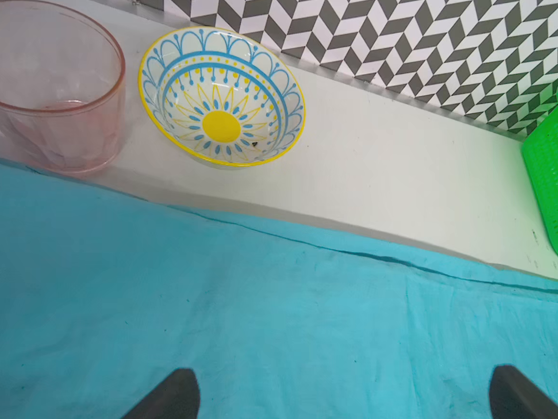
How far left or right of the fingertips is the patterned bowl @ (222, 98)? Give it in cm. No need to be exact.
It comes to 9 cm to the left.
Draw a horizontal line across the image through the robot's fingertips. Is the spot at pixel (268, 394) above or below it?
In the image, the spot at pixel (268, 394) is below the robot's fingertips.
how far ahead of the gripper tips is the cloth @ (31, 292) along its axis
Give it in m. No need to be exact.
Roughly 0.09 m ahead of the tips.
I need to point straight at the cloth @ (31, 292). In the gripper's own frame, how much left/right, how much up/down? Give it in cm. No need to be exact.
The alignment correction needed for the cloth @ (31, 292) in the gripper frame is 18 cm to the left and 6 cm down.
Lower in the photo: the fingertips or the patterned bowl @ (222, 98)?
The fingertips are lower in the photo.
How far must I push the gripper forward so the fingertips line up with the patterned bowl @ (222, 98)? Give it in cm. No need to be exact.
25 cm more.
